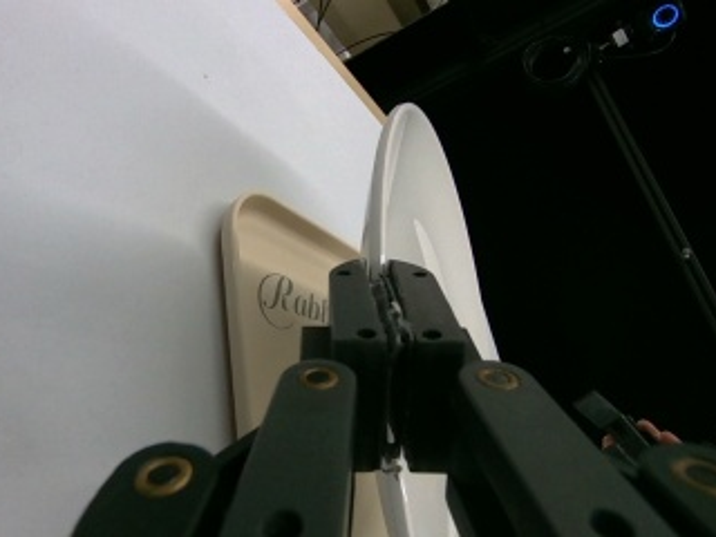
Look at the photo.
What distance is the plate seen at (424, 224) from the camera at (mm)? No need to be exact. Use a full sentence.
From where the picture was taken, the plate seen at (424, 224) is about 242 millimetres away.
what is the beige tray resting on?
the beige tray is on the white tabletop.
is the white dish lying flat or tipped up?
tipped up on its side
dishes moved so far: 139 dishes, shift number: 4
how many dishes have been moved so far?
139 dishes
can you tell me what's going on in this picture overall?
a dark gripper is holding a white dish by its edge over a pale tabletop. a beige tray with dark lettering sits on the table beside it. the background is mostly black, with a glowing blue ring near the top right corner.
